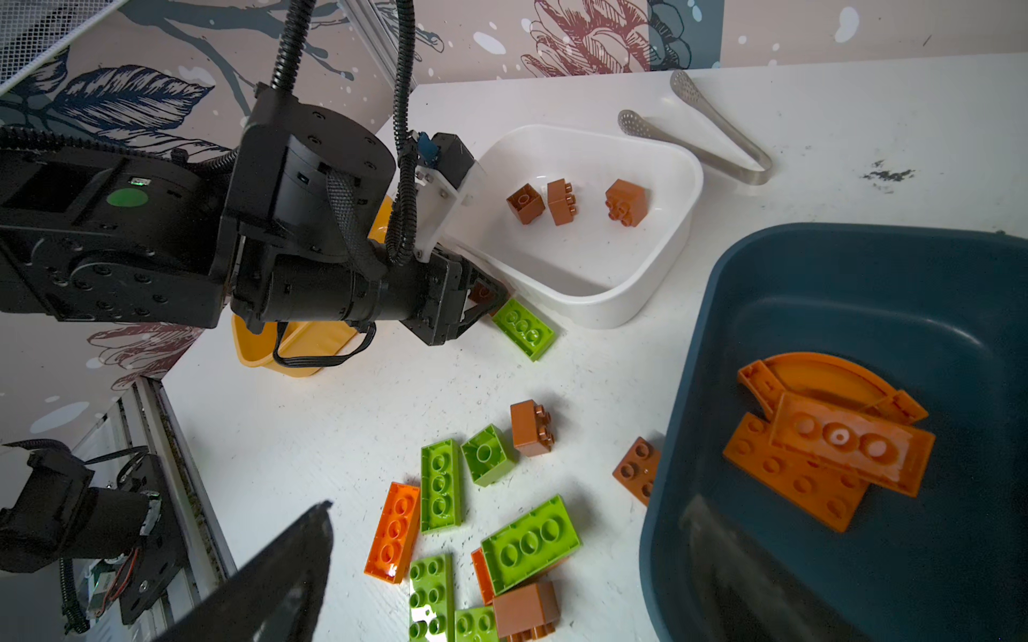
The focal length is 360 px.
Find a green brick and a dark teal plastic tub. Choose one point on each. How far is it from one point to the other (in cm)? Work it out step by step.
Green brick: pixel (537, 540), depth ≈ 23.7 cm
Dark teal plastic tub: pixel (905, 299), depth ≈ 22.9 cm
Gap across the image ≈ 27.6 cm
Depth gap = 23.7 - 22.9 = 0.8 cm
Distance = √(gap across the image² + depth gap²) = √(27.6² + 0.8²) = 27.6 cm
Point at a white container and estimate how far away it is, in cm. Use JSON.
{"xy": [590, 268], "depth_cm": 35.6}
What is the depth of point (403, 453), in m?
0.34
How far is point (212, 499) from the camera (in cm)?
41.2
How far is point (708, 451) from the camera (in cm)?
24.2
